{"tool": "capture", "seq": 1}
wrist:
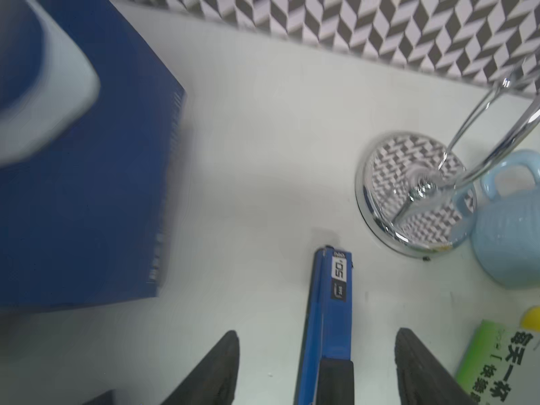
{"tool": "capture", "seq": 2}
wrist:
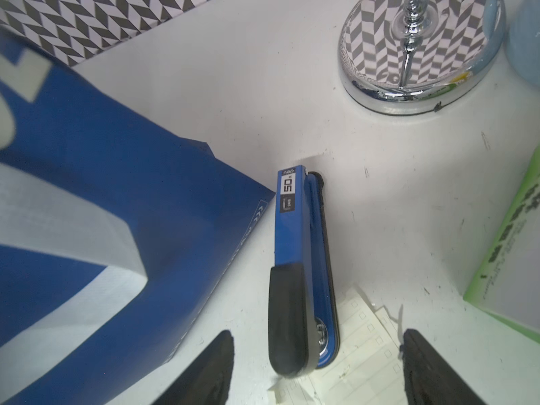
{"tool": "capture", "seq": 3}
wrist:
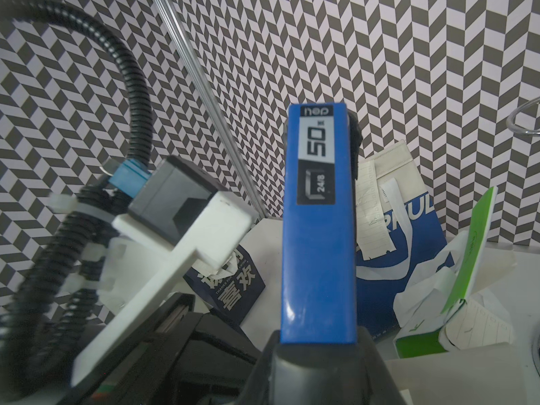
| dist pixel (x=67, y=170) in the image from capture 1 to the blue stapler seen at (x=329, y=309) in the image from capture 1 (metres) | 0.19 |
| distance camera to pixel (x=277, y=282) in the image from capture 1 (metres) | 0.23 |
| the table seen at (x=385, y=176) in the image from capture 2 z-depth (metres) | 0.19 |
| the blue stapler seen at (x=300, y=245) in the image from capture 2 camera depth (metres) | 0.16 |
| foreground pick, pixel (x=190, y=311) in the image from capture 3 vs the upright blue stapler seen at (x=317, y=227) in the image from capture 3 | upright blue stapler seen at (x=317, y=227) in the image from capture 3 |
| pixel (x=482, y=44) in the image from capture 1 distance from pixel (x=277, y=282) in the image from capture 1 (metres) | 0.42 |
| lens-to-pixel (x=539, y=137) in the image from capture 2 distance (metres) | 0.15 |
